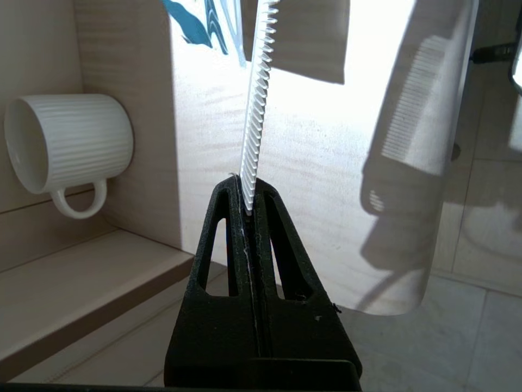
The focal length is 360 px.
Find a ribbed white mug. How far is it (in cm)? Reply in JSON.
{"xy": [68, 131], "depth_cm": 31.9}
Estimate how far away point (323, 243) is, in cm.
26.4
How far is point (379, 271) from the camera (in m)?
0.246
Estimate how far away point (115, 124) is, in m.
0.357
